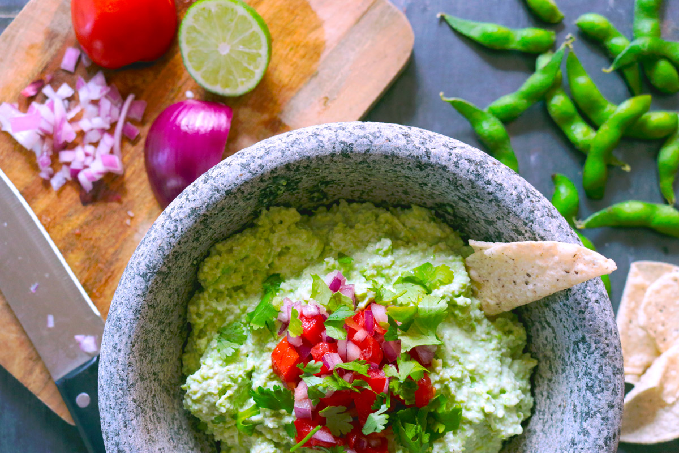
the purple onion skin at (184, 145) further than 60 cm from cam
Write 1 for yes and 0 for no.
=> 0
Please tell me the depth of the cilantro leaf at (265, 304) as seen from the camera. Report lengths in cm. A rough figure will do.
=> 32
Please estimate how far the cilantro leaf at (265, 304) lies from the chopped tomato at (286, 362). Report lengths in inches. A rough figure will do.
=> 1
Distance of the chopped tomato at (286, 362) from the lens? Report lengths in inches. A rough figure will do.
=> 12
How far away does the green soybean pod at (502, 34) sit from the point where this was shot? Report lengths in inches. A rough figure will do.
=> 17
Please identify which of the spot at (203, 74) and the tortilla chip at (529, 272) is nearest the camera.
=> tortilla chip at (529, 272)
